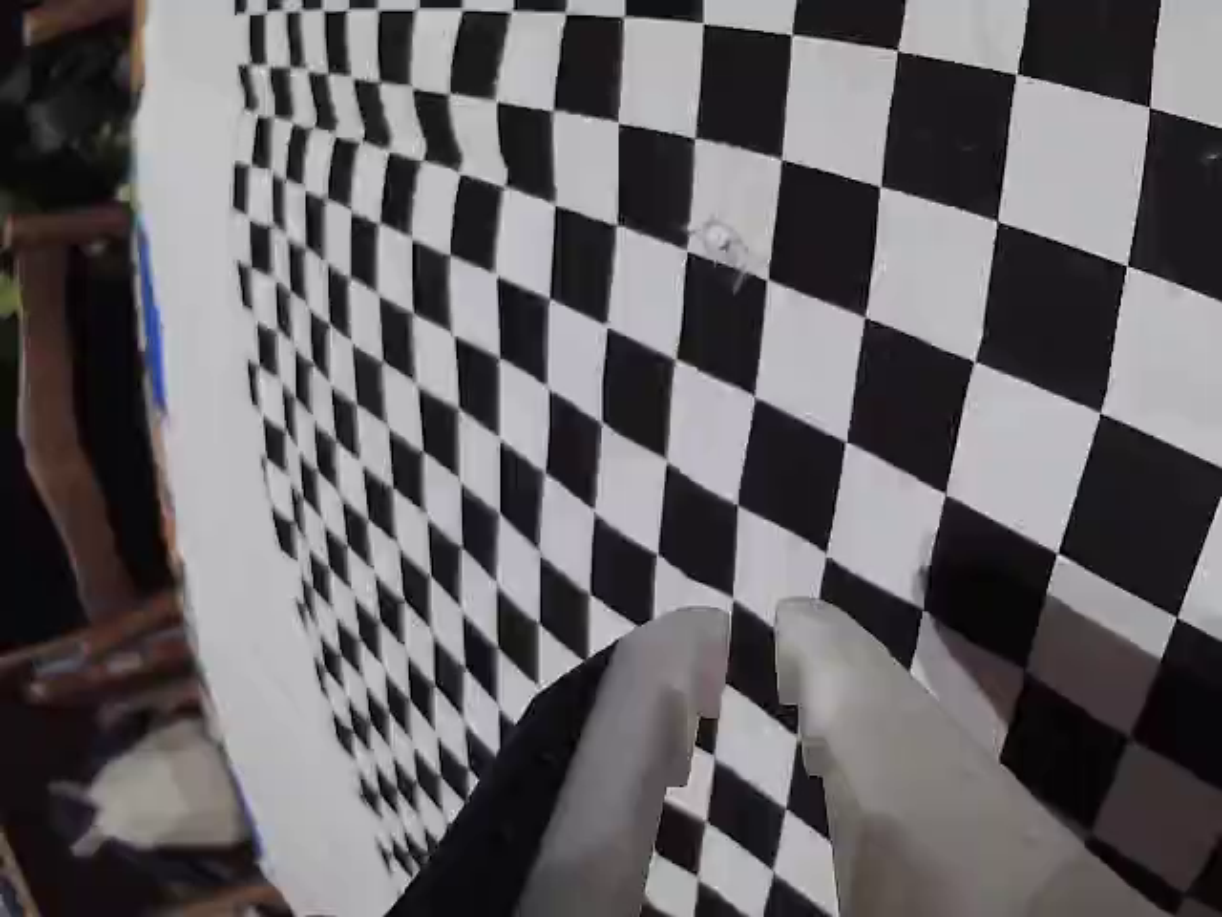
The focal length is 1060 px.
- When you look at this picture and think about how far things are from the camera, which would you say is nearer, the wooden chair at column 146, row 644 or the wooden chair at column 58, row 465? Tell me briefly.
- Closer: the wooden chair at column 58, row 465
